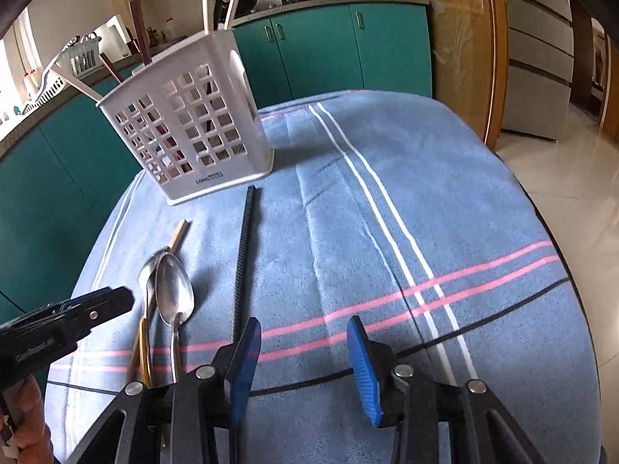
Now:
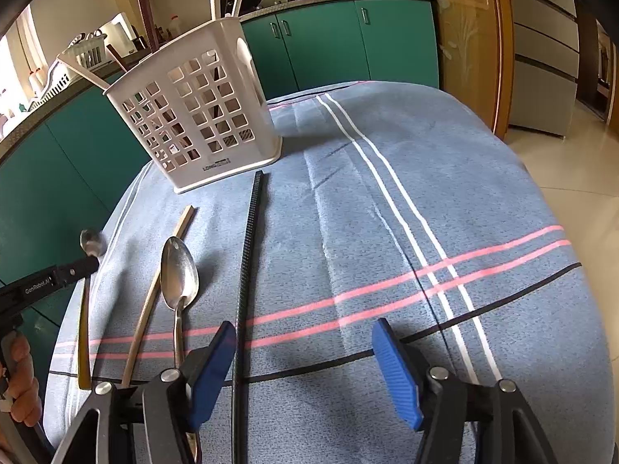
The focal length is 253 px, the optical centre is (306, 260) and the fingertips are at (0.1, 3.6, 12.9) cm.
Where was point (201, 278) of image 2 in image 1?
[196, 295]
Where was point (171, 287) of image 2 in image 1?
[167, 303]
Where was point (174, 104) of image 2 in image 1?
[167, 118]
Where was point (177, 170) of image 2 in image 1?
[170, 182]
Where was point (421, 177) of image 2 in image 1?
[412, 195]
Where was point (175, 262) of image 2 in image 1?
[170, 278]
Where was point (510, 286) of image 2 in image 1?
[496, 304]
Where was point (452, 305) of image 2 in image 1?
[437, 324]
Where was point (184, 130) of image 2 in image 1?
[177, 144]
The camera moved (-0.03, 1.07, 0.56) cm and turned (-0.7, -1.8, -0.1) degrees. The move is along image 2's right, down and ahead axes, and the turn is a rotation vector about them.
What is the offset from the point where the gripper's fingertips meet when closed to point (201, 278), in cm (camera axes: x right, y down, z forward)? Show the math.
Match in image 1: (196, 295)
Lens distortion: too large to triangulate
Estimated depth ≈ 17.7 cm
Right of the camera ≈ -7.9 cm
Down from the camera ≈ 1.4 cm
From the fingertips = (right, down, depth) - fingertips = (-7.9, 1.4, 17.7) - (0.1, 3.6, 12.9) = (-8.0, -2.2, 4.8) cm
If I closed now, would that point be between the fingertips? no
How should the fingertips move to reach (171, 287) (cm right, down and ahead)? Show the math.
Match in image 1: (167, 303)
Lens distortion: too large to triangulate
Estimated depth ≈ 16.4 cm
Right of the camera ≈ -9.8 cm
Down from the camera ≈ 2.0 cm
From the fingertips = (right, down, depth) - fingertips = (-9.8, 2.0, 16.4) - (0.1, 3.6, 12.9) = (-9.9, -1.6, 3.5) cm
If I closed now, would that point be between the fingertips? no
